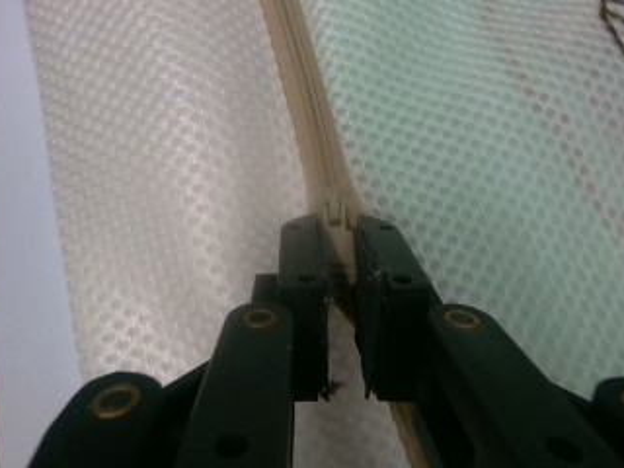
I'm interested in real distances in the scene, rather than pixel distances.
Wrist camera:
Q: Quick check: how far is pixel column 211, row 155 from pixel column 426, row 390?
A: 90 millimeters
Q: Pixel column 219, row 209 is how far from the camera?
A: 111 millimeters
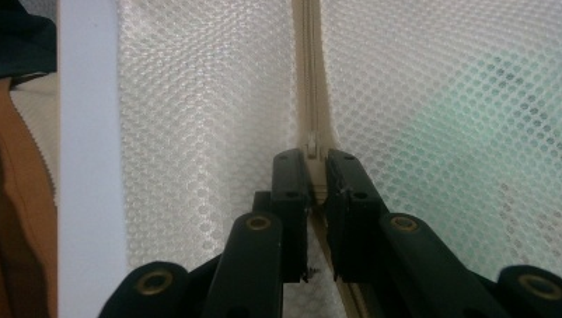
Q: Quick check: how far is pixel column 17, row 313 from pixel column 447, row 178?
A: 225 millimeters
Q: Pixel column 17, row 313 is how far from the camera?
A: 162 millimeters
